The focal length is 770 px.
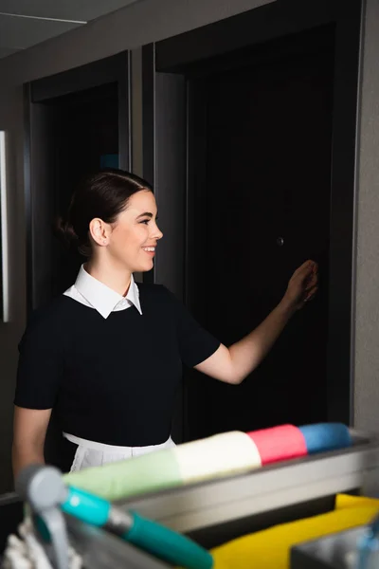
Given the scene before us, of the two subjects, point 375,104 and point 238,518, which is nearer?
point 238,518

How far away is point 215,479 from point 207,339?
1.23 m

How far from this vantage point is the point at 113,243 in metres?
2.21

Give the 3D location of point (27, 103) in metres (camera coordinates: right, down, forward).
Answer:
(-0.78, -0.87, 3.75)

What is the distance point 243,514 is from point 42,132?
298cm

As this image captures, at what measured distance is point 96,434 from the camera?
2.14 meters

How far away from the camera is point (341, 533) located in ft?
3.16

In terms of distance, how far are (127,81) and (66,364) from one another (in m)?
1.33

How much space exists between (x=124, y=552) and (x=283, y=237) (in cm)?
183

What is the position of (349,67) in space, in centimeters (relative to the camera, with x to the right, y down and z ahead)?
(42, -57, 205)

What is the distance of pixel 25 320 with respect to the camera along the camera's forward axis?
3873 mm

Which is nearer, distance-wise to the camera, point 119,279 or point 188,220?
point 119,279

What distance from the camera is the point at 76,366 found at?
2096mm

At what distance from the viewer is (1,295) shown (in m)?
4.00

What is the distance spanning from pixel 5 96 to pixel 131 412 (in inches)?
92.1

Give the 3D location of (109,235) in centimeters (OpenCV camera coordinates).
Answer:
(-23, -14, 221)

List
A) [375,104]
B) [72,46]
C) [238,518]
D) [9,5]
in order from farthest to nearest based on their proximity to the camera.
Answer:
[72,46], [9,5], [375,104], [238,518]

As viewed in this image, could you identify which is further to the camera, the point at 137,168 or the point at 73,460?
the point at 137,168

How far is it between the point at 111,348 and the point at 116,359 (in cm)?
3

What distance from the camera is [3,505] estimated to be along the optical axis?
1.20m

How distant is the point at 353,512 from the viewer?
3.87 ft

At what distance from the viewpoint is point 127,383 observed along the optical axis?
6.98 feet

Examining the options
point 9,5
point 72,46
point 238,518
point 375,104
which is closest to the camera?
point 238,518
